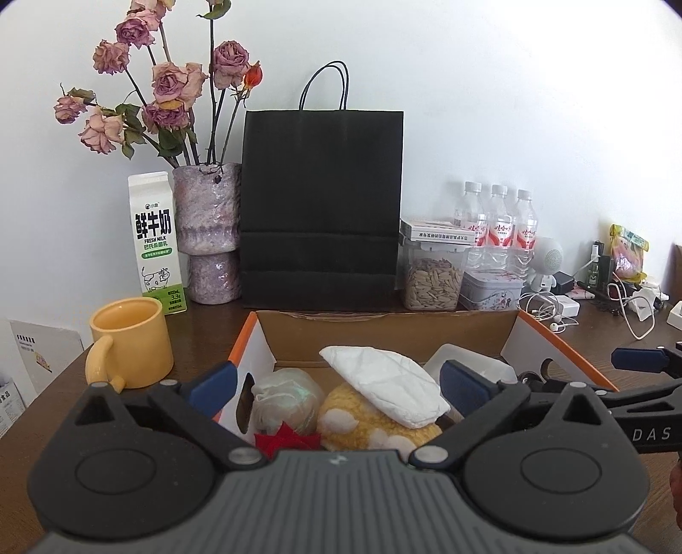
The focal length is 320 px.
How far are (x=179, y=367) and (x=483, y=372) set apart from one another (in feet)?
1.085

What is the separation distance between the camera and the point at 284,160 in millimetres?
460

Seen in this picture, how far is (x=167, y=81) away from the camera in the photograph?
31.1cm

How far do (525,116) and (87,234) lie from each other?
1.030 meters

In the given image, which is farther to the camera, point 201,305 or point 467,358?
point 201,305

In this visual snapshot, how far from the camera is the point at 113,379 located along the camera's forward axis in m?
0.265

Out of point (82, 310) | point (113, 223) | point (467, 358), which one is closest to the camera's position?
point (467, 358)

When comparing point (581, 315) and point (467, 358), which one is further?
point (581, 315)

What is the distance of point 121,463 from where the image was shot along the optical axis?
4.6 cm

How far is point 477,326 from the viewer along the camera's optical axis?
1.173ft

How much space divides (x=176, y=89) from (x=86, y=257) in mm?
522

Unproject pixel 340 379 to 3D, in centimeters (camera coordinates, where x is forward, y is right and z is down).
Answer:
(34.0, 0.2, 10.4)

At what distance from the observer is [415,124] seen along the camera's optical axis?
53.8 cm

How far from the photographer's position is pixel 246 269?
0.507 metres

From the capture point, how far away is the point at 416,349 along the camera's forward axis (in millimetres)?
361

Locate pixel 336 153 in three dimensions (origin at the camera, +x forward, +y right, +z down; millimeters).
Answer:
(458, -4, -200)

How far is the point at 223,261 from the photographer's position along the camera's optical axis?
51.5 centimetres

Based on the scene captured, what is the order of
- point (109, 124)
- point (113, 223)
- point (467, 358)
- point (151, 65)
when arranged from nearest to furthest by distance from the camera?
1. point (467, 358)
2. point (109, 124)
3. point (151, 65)
4. point (113, 223)

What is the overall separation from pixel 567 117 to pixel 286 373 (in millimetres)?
783

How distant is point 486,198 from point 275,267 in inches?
16.68

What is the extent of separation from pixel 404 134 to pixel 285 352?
44.7 centimetres

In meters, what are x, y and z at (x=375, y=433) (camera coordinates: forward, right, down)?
(0.204, 0.025, 0.104)

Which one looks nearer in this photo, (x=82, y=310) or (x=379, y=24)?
(x=379, y=24)
